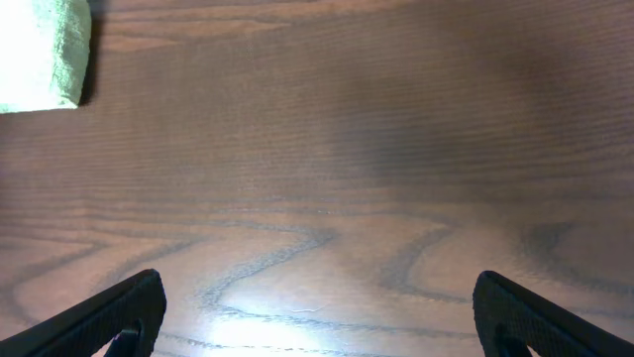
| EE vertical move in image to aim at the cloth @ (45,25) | Up. |
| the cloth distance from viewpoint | 26.9 cm. |
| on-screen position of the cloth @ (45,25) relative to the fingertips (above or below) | Above. |
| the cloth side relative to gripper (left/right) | Left. |
